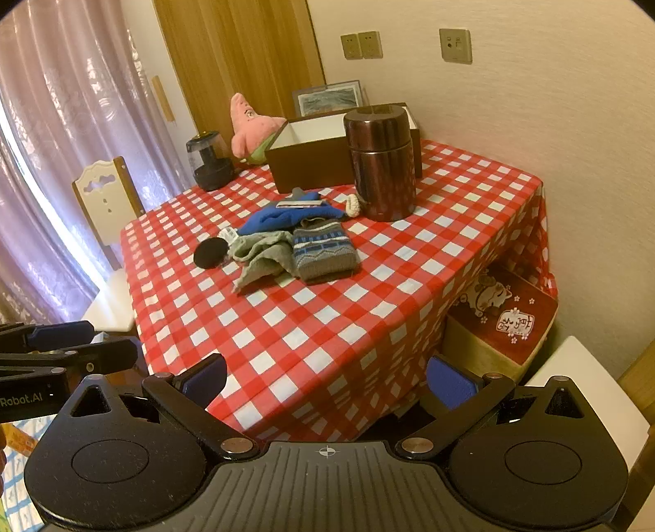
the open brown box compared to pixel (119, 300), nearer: open brown box
